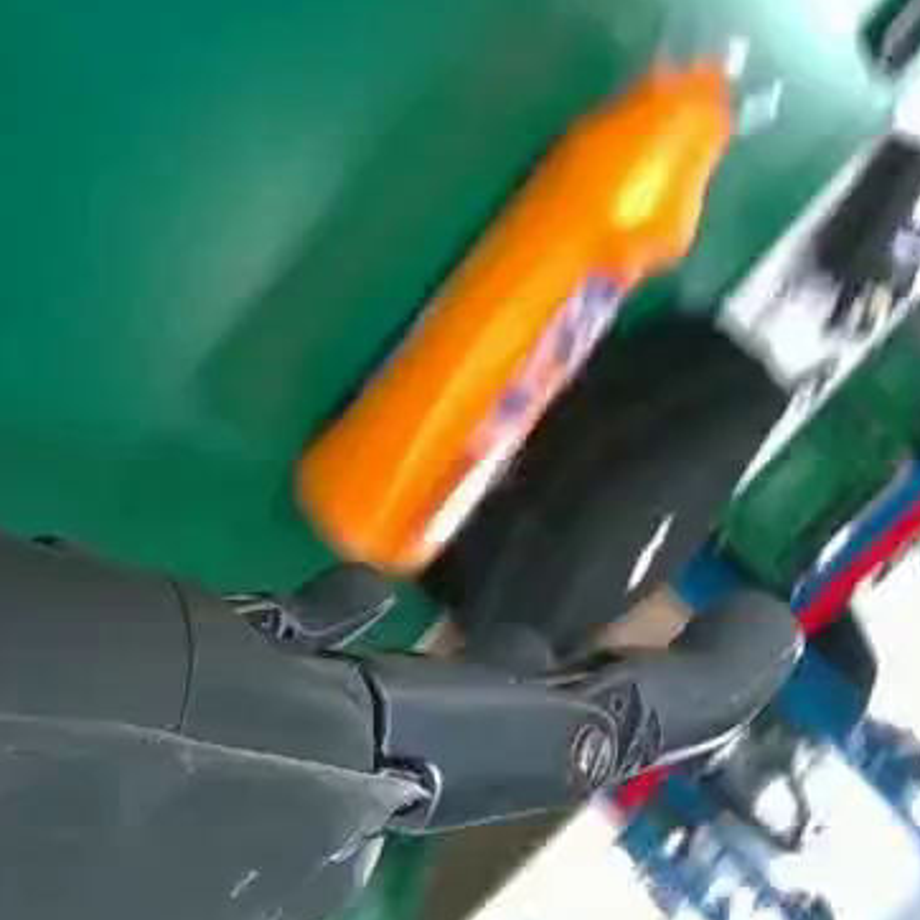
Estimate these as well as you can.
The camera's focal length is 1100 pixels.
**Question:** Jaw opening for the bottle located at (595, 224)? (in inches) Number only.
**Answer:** 2.8

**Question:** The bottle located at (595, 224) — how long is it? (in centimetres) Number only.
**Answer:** 28.4

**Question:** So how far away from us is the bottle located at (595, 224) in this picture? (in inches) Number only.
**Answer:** 19.0

